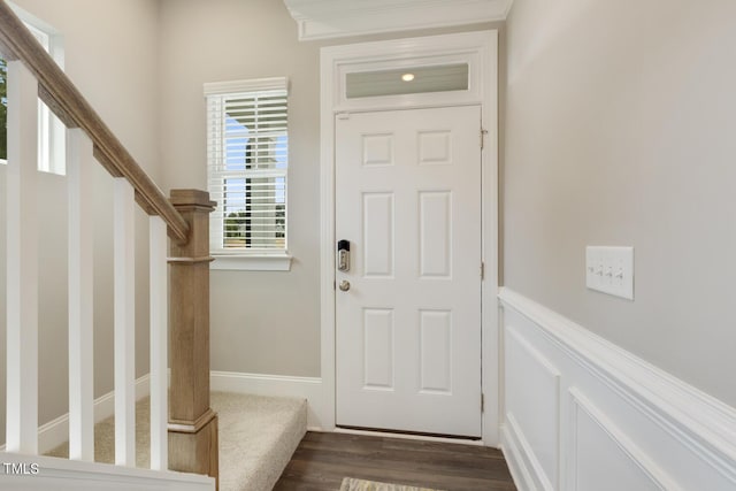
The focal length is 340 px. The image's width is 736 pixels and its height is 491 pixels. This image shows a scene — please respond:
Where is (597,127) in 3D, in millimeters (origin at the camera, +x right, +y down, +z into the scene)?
(690, -356, 1036)

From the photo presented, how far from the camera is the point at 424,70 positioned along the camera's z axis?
7.23ft

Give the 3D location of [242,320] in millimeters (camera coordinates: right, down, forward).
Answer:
(-880, 523, 2408)

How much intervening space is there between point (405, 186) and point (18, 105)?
1.78m

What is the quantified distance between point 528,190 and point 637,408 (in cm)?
109

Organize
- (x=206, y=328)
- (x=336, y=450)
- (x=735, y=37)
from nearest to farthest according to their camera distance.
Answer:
(x=735, y=37), (x=206, y=328), (x=336, y=450)

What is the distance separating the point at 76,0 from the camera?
6.30 feet

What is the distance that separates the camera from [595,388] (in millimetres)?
1023

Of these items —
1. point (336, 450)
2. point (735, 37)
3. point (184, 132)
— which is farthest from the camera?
point (184, 132)

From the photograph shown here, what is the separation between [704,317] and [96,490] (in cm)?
134

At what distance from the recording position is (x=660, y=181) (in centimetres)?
78

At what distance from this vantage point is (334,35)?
225 centimetres

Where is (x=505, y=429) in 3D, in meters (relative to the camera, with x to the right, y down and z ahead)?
(0.81, 1.09, 2.04)

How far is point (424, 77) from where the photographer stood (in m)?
2.20

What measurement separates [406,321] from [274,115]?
165cm

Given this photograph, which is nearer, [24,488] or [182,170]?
[24,488]

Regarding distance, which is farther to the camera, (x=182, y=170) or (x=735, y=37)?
(x=182, y=170)

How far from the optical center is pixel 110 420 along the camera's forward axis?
6.66ft

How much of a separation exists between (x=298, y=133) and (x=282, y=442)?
1.88 metres

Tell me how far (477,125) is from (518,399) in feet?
5.20

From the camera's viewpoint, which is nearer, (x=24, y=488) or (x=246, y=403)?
(x=24, y=488)

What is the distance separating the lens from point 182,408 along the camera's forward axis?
1088mm

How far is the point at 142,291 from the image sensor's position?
2.36 metres
